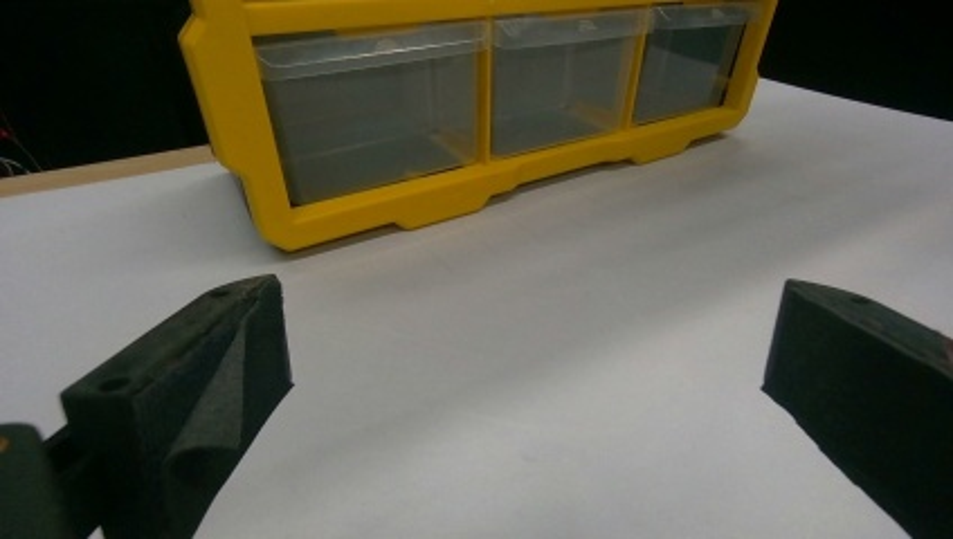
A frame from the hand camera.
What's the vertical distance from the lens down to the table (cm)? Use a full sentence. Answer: The camera is 14.8 centimetres above the table.
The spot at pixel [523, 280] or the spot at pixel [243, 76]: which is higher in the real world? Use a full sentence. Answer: The one that's higher is the spot at pixel [243, 76].
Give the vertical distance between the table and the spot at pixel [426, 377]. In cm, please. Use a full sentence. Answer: Relative to the table, the height of the spot at pixel [426, 377] is 0.0 centimetres.
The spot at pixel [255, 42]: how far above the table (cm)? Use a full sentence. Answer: Relative to the table, the height of the spot at pixel [255, 42] is 10.8 centimetres.
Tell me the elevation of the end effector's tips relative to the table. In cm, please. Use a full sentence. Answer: The tool tip's height over the table is 7.6 centimetres.
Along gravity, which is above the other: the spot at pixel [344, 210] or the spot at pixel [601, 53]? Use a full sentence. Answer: The one that's higher is the spot at pixel [601, 53].
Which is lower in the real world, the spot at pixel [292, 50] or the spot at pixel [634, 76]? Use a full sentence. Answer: Of the spot at pixel [292, 50] and the spot at pixel [634, 76], the spot at pixel [634, 76] is lower.
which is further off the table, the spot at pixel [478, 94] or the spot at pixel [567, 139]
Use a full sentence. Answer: The one that's higher is the spot at pixel [478, 94].
